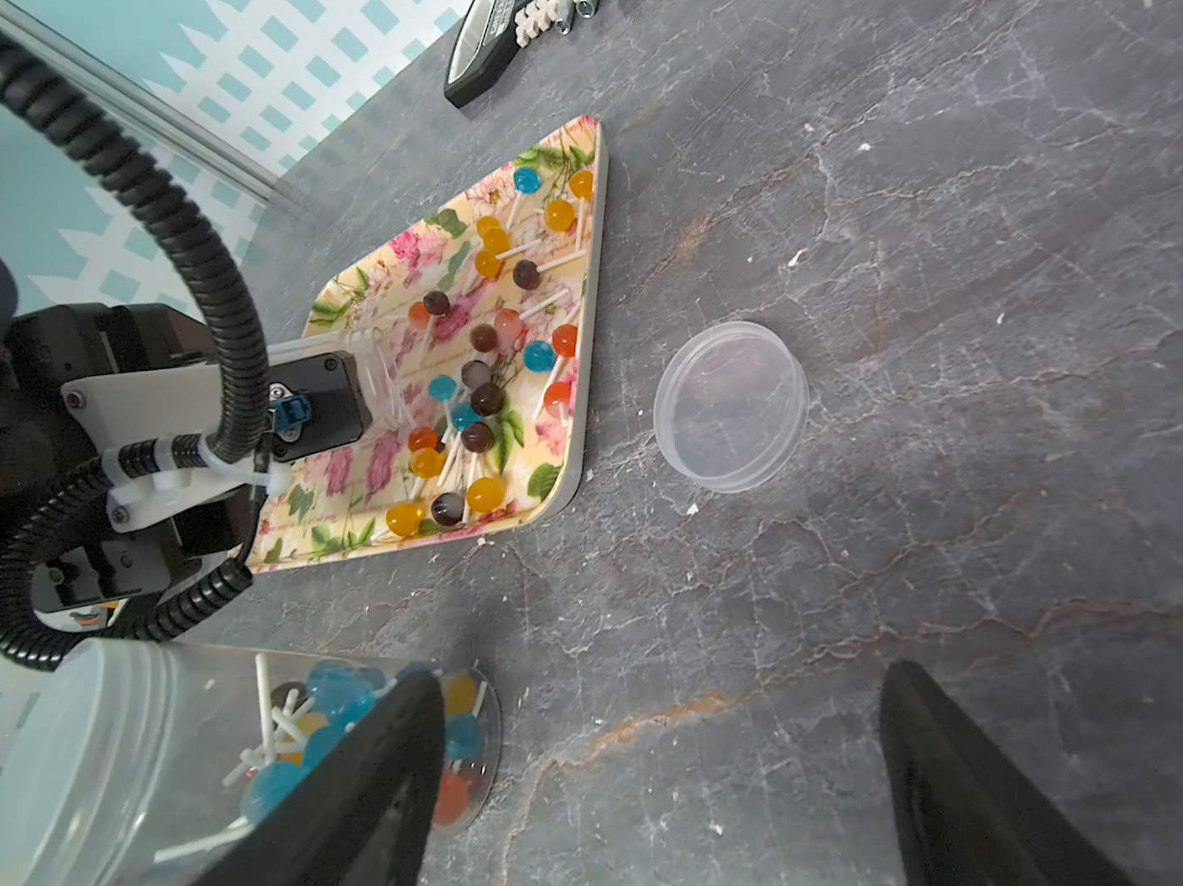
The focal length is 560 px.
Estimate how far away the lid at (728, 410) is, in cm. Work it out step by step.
Physical size: about 5.5 cm
Opposite edges: (686, 474), (777, 337)
Size in pixels = sqrt((777 - 686)^2 + (474 - 337)^2) = 164 px
Distance from the camera = focal length * physical size / size in pixels = 560 * 5.5 / 164 = 18.8 cm
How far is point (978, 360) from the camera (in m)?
0.161
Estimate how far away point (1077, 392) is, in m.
0.144
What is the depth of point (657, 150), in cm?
28.6
